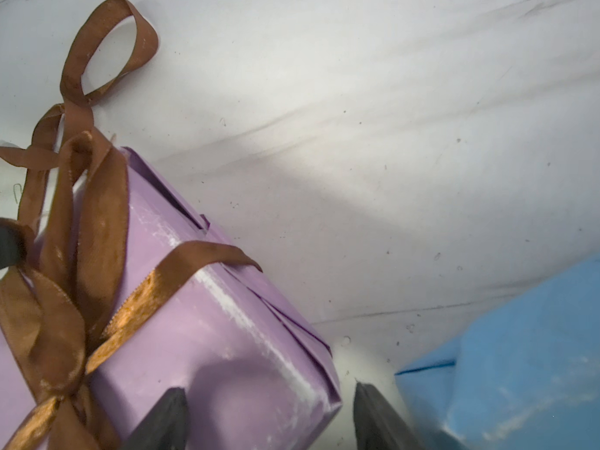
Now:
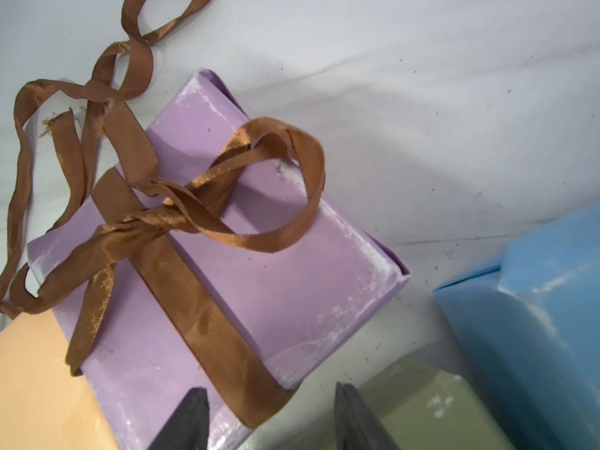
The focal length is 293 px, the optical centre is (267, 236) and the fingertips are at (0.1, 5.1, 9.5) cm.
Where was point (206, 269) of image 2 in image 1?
[112, 390]
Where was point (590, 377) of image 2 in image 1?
out of view
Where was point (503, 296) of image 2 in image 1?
[449, 438]
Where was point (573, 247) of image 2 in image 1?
[531, 365]
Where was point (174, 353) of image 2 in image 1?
out of view
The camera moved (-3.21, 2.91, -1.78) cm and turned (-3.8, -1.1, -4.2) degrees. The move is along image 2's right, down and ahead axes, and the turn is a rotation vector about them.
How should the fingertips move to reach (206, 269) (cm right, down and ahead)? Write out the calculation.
Match in image 1: (112, 390)
Lens distortion: small
With the camera's turn undone = (112, 390) rotated by (3.8, 1.1, 4.2) degrees = (114, 354)
Parallax in x = 114 - 206 = -92 px
Pixels from centre = 114 - 267 = -153 px
Depth = (focal length * move right - pixels from centre * move ahead) / parallax = (293 * (-3.21) - (-153) * (-1.78)) / (-92) = (-940.53 - 272.34) / (-92) = -1212.87 / (-92) = 13.2 cm
Right of the camera = (x - centre x) * depth / focal length = (206 - 267) * 13.2 / 293 = -2.7 cm
Down from the camera = (y - centre y) * depth / focal length = (269 - 236) * 13.2 / 293 = 1.5 cm
Offset = (right, down, depth) - fingertips = (-2.7, 1.5, 13.2) - (0.1, 5.1, 9.5) = (-2.8, -3.6, 3.7) cm
Between the fingers? no
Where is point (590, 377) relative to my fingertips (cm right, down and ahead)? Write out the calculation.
Match in image 1: out of view, so can't triangulate
Estimated depth ~ 8.4 cm
Right of the camera ~ 9.3 cm
Down from the camera ~ 3.8 cm
Offset = (right, down, depth) - fingertips = (9.3, 3.8, 8.4) - (0.1, 5.1, 9.5) = (9.2, -1.3, -1.1) cm
Between the fingers? no
